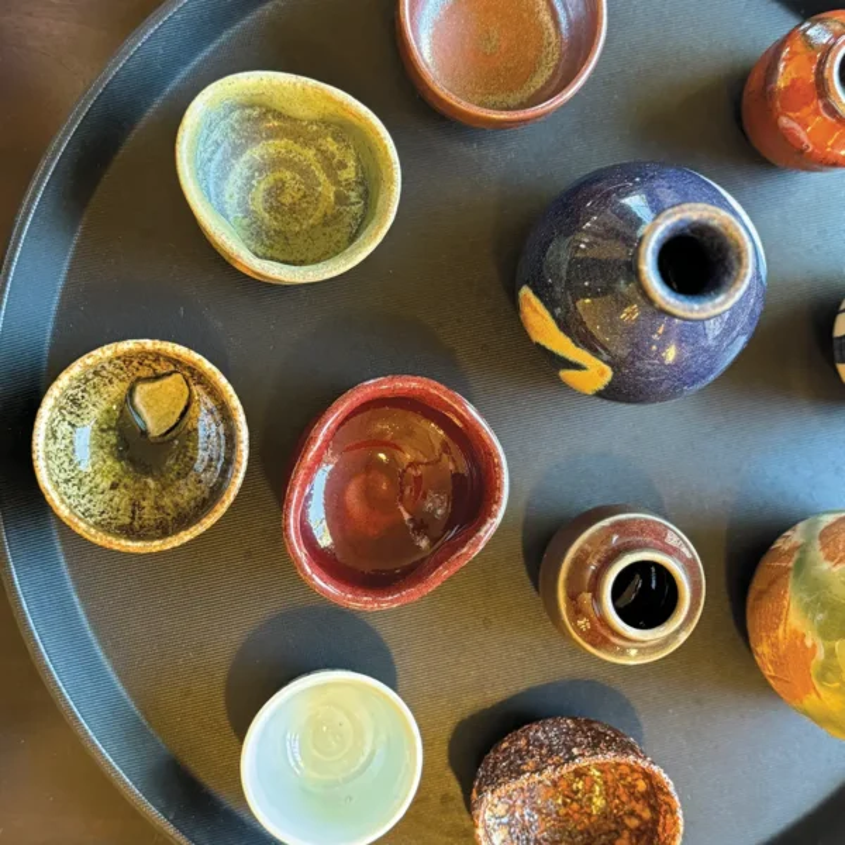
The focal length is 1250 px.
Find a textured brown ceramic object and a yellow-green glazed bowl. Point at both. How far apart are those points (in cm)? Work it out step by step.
Textured brown ceramic object: pixel (140, 445), depth ≈ 40.4 cm
Yellow-green glazed bowl: pixel (286, 175), depth ≈ 40.9 cm
Difference across the image ≈ 10.0 cm
Depth difference = 40.9 - 40.4 = 0.5 cm
Distance = sqrt(difference across the image^2 + depth difference^2) = sqrt(10.0^2 + 0.5^2) = 10.0 cm
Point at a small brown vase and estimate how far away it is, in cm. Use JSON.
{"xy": [623, 585], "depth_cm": 39.3}
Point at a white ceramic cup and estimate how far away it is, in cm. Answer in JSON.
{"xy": [331, 761], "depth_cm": 40.8}
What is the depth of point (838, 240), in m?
0.43
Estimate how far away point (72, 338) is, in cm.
40.5
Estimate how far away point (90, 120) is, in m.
0.39
